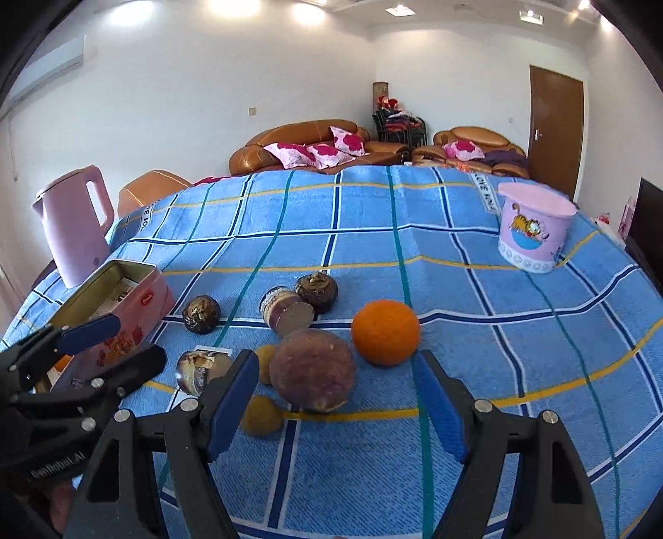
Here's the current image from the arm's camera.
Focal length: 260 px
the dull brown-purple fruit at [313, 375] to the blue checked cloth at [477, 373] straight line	110 mm.
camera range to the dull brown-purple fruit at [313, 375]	123 mm.
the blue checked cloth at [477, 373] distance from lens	145 mm.
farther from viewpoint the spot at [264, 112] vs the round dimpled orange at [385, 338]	The spot at [264, 112].
